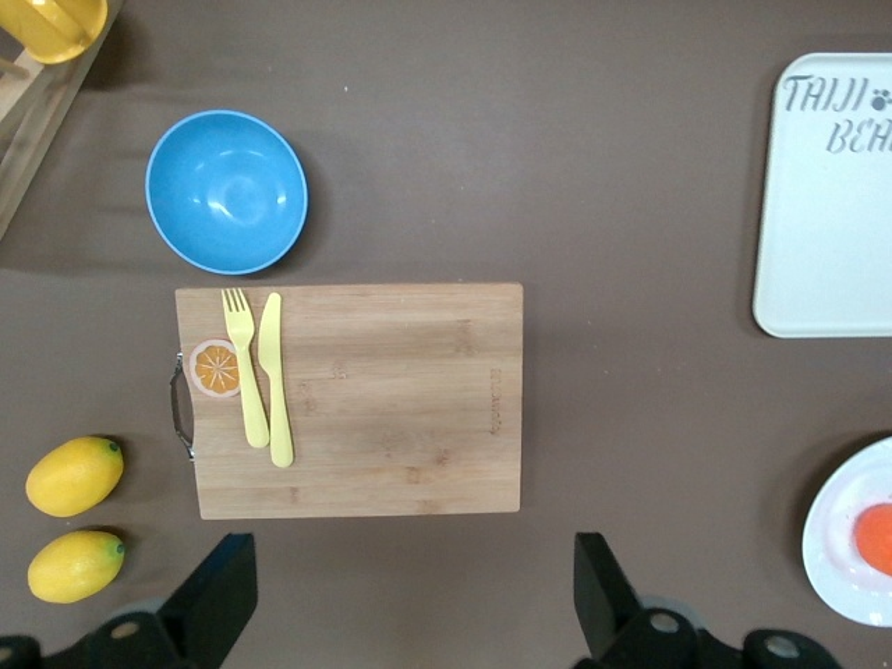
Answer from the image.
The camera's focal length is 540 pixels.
Between the orange located at (212, 361) and the blue bowl located at (225, 177), which is wider in real life? blue bowl
Relative to the cutting board located at (404, 372), is the orange located at (212, 361) on the left or the right in the image? left
Which side is the cutting board located at (404, 372) on compared to the blue bowl located at (225, 177) in the image, right or left? right
To bring the cutting board located at (404, 372) over to the blue bowl located at (225, 177), does the robot need to move it down or up in the image? up
Up or down in the image: which way must the blue bowl located at (225, 177) move to reach the orange located at (212, 361)? down
